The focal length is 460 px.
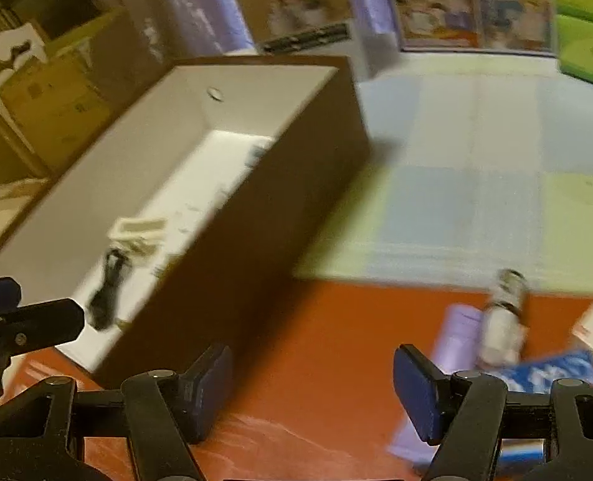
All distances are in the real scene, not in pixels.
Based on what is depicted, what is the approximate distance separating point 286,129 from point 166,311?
16.2 cm

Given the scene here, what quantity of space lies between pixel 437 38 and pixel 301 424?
1.663ft

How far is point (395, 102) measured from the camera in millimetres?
531

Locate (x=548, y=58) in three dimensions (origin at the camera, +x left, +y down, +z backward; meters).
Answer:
(-0.320, -0.234, -0.501)

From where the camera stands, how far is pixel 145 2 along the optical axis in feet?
5.326

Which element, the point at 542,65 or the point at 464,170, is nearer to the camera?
the point at 464,170

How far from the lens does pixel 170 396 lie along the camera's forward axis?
9.8 cm

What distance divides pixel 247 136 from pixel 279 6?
0.550ft

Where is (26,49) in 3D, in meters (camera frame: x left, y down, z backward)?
(0.923, -0.646, -1.293)

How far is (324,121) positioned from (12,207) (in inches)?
52.06

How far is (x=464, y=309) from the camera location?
30.6cm

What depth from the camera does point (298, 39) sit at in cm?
53.7

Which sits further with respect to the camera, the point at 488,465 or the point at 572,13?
the point at 572,13

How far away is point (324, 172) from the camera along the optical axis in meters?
0.414

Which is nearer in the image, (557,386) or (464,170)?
(557,386)

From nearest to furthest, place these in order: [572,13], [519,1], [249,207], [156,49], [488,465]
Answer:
[488,465]
[249,207]
[572,13]
[519,1]
[156,49]

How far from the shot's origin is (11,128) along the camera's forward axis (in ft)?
4.072

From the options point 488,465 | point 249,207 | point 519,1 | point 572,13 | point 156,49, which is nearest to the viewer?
point 488,465

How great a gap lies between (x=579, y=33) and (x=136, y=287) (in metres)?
0.558

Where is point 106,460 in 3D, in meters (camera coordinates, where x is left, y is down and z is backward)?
(0.160, 0.183, -0.335)

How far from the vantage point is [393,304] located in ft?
1.177

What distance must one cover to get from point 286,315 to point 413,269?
112 mm

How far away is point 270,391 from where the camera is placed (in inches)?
13.48
